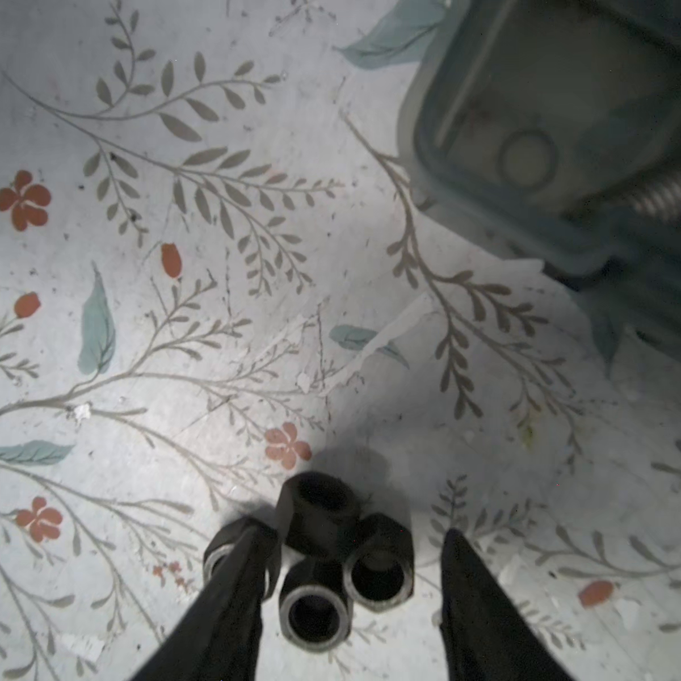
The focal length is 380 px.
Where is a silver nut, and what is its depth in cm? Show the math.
Position in the image: (314, 604)
Edges: (280, 605), (351, 605)
Span in the image = 351 - 280 = 71 px
Real span ~ 2.1 cm
Distance from the camera = focal length * real span / span in the image = 380 * 2.1 / 71 = 11.2 cm
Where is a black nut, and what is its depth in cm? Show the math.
Position in the image: (379, 566)
Edges: (344, 562), (413, 562)
Span in the image = 413 - 344 = 69 px
Real span ~ 1.9 cm
Distance from the camera = focal length * real span / span in the image = 380 * 1.9 / 69 = 10.5 cm
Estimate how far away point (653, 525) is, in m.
0.111
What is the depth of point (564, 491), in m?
0.112
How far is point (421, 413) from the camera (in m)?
0.113
